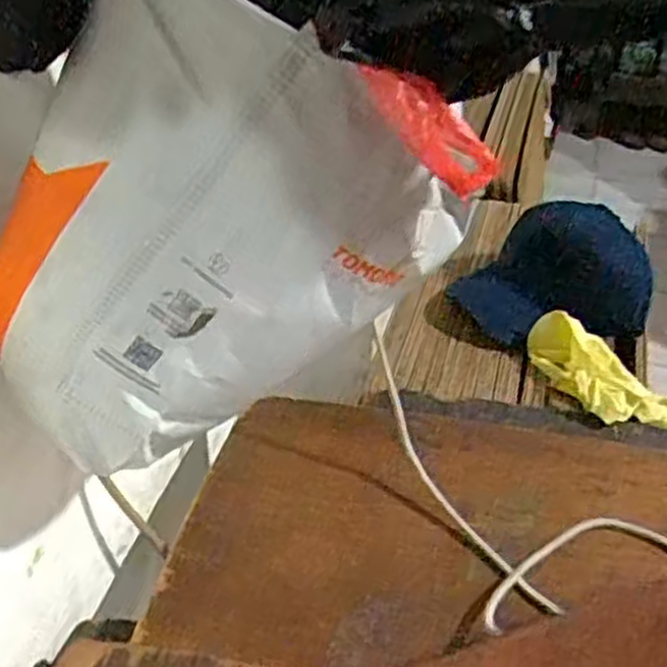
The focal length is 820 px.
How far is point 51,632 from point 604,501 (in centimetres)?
50.7

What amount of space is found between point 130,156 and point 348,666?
0.425m

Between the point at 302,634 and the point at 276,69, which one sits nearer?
the point at 276,69

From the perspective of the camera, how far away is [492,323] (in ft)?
3.292

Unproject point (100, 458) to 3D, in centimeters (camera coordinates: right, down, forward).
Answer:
(-14.7, 7.9, 51.4)

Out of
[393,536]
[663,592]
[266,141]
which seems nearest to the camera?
[663,592]

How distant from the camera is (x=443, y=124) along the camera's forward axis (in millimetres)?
359

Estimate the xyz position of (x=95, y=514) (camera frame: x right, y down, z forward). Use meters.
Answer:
(-0.218, 0.166, 0.744)

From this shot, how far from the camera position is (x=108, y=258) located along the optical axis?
1.463 feet

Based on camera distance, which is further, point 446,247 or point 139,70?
point 446,247

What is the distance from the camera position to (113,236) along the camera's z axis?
44.1 cm

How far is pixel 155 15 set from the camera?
0.405 metres

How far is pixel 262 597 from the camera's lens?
0.694 metres

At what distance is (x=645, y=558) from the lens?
70.2 centimetres

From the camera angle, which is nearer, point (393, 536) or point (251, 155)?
point (251, 155)

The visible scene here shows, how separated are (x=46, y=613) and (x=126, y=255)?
1.220ft

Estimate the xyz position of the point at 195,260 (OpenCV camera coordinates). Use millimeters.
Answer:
(-75, -39, 443)

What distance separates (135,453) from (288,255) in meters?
0.171

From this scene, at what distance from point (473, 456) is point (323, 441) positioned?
0.497 feet

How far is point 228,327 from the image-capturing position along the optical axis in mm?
461

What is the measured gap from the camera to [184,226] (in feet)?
1.435

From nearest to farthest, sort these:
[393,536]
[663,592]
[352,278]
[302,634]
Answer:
[663,592], [352,278], [302,634], [393,536]

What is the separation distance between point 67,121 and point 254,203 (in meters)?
0.108
